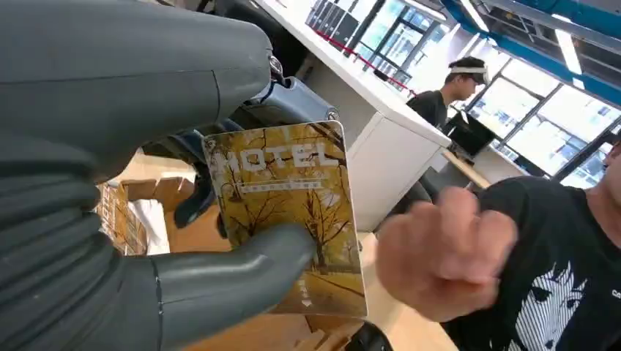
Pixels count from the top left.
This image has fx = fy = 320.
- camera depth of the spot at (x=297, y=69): 78 centimeters
